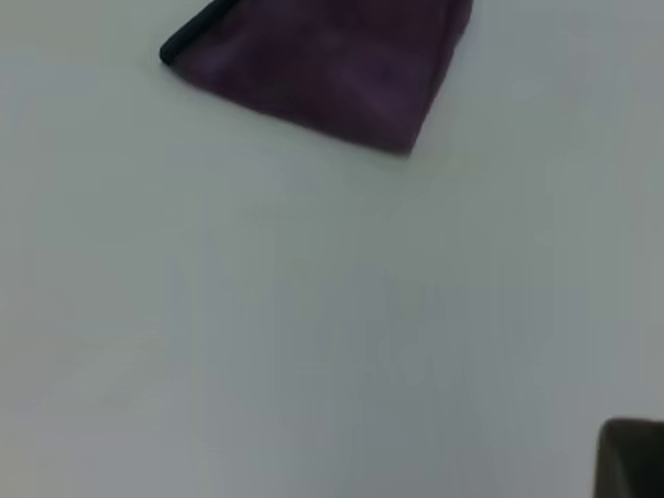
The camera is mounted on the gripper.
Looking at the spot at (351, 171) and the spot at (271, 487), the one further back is the spot at (351, 171).
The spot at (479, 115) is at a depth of fifty-eight centimetres.
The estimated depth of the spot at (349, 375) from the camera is fifty-one centimetres.
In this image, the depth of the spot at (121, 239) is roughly fifty-three centimetres.
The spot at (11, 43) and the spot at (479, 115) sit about twenty-three centimetres from each other.
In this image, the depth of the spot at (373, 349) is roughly fifty-two centimetres.
